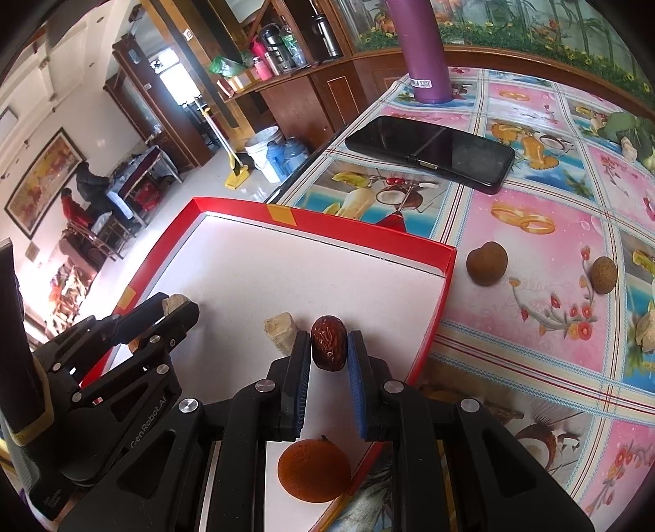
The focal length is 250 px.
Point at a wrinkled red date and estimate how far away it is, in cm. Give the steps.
Location: (328, 346)
Edges: (329, 315), (329, 371)
Apparent size = 371 - 315 = 56 px
Physical size ~ 2.9 cm
Distance = focal length * physical size / apparent size = 250 * 2.9 / 56 = 12.9 cm
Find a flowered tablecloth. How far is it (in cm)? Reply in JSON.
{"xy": [532, 327], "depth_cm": 10.4}
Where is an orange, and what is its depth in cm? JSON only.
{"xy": [312, 470], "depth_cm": 8.0}
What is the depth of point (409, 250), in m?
0.137
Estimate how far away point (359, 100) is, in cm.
114.1
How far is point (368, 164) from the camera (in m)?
0.235
